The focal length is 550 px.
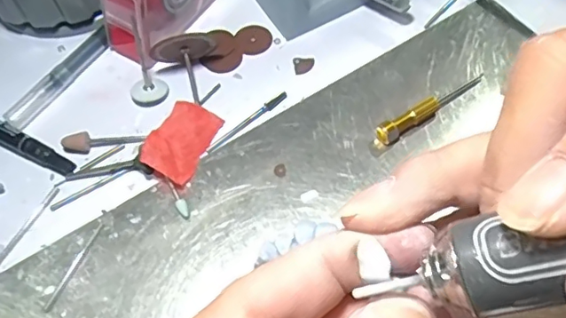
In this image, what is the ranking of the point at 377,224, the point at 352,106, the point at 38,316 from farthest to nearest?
the point at 352,106
the point at 38,316
the point at 377,224

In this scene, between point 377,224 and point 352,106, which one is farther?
point 352,106

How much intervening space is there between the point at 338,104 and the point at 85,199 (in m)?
0.131

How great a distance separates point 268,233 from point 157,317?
59 millimetres

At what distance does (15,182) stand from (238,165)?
0.354 feet

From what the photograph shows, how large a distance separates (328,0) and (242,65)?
60mm

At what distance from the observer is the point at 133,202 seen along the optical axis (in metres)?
0.257

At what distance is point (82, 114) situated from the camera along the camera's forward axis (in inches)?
11.13

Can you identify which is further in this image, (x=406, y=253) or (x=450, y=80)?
(x=450, y=80)

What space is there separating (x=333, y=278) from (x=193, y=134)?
0.502 feet

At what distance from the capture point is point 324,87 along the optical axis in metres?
0.283

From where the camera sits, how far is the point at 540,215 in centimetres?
9.8

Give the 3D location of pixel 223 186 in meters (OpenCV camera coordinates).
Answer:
(-0.028, 0.013, 0.257)

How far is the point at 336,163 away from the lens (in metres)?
0.259

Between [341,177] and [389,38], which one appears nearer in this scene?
[341,177]

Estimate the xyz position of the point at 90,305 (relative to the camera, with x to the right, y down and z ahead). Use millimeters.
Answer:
(-82, 62, 233)

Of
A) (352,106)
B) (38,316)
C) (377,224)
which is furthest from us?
(352,106)

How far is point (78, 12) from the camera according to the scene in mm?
299

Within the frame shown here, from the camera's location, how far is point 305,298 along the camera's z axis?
130mm

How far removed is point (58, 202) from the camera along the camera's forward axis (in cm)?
25.9

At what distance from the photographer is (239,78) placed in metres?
0.290

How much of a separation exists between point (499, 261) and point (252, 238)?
0.149 m

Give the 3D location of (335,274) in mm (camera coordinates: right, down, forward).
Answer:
(13, 28, 131)
